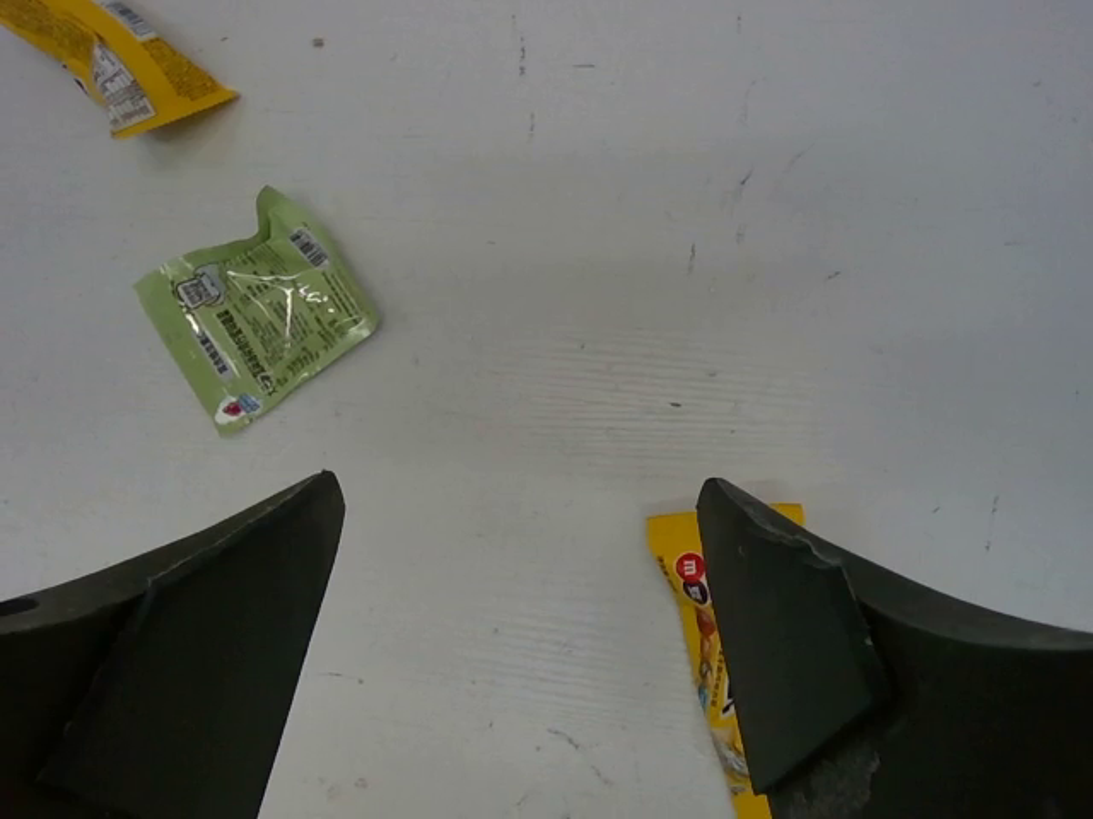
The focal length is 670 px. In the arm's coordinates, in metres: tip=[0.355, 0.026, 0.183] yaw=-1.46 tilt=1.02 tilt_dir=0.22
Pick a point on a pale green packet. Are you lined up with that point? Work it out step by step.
Pale green packet: pixel (257, 314)
Where the gripper would land if lowered vertically: (593, 497)
Gap right in the picture ≈ -0.166 m
Gap up in the picture ≈ 0.089 m
Picture right, in the arm's axes = (cos(yaw), sin(yaw)) = (cos(-1.46), sin(-1.46)) = (0.111, -0.994)
Picture up, in the arm's axes = (-sin(yaw), cos(yaw)) = (0.994, 0.111)
Move = gap right * picture right + gap up * picture up = -0.166 * (0.111, -0.994) + 0.089 * (0.994, 0.111) = (0.070, 0.175) m
Target = tip + move = (0.355, 0.026) + (0.070, 0.175) = (0.425, 0.201) m
Distance to move = sqrt(0.070^2 + 0.175^2) = 0.188 m
Lined up (within 0.02 m)? 0.188 >= 0.02, so no
